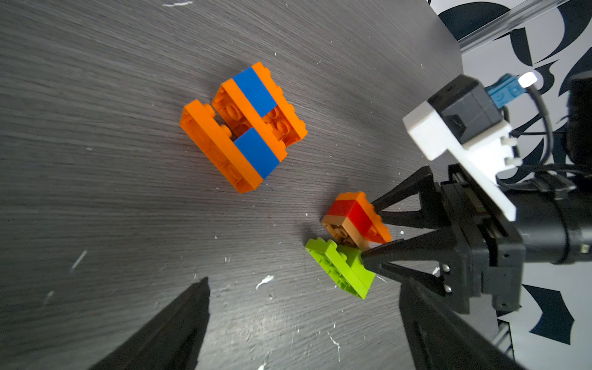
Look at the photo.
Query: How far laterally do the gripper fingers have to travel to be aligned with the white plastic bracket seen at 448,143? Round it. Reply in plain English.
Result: The sideways correction needed to align the end effector with the white plastic bracket seen at 448,143 is 9 cm to the right.
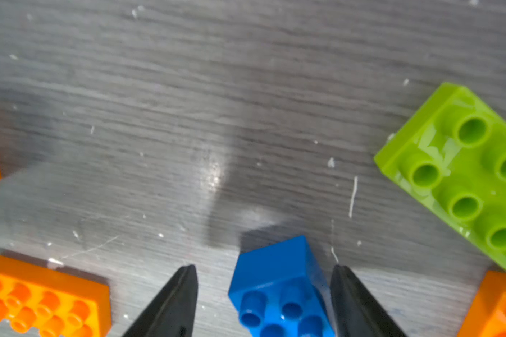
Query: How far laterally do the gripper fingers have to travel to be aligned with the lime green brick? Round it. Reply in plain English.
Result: The sideways correction needed to align the end effector with the lime green brick is 6 cm to the right.
